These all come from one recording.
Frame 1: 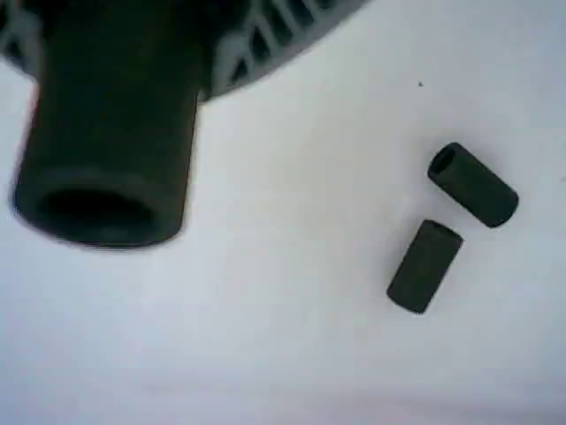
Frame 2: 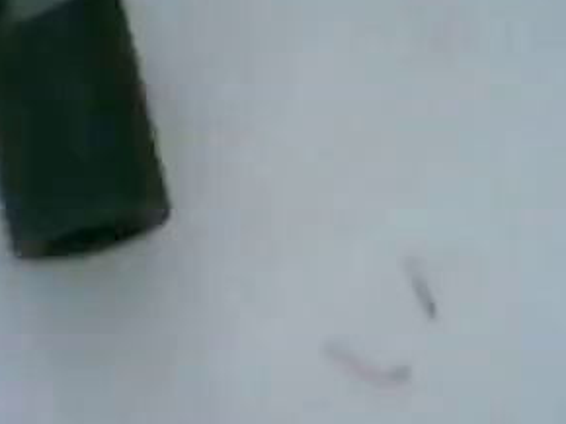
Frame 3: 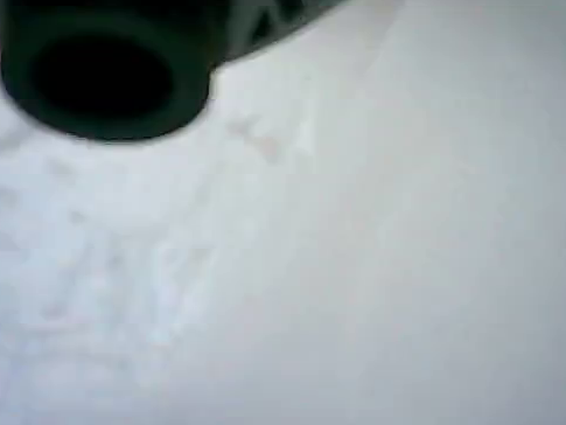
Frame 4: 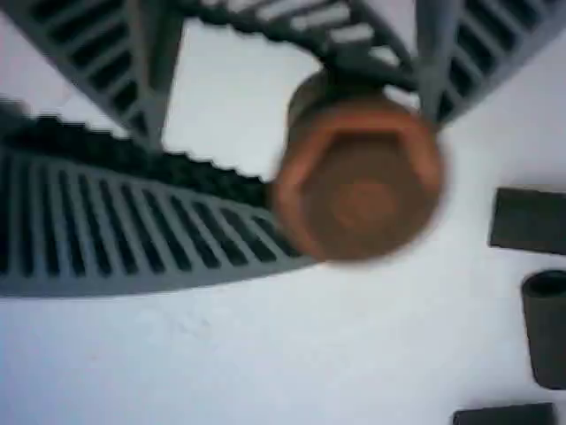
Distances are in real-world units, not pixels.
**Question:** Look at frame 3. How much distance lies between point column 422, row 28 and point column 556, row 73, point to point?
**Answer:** About 5.3 cm.

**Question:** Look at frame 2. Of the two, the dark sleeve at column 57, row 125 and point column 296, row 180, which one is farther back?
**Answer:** Point column 296, row 180.

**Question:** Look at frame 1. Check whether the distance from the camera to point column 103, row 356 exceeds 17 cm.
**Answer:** Yes.

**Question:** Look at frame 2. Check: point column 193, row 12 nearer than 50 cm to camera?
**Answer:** Yes.

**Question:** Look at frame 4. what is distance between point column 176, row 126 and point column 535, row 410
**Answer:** About 30.9 cm.

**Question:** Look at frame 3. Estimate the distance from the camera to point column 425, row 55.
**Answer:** About 18.9 cm.

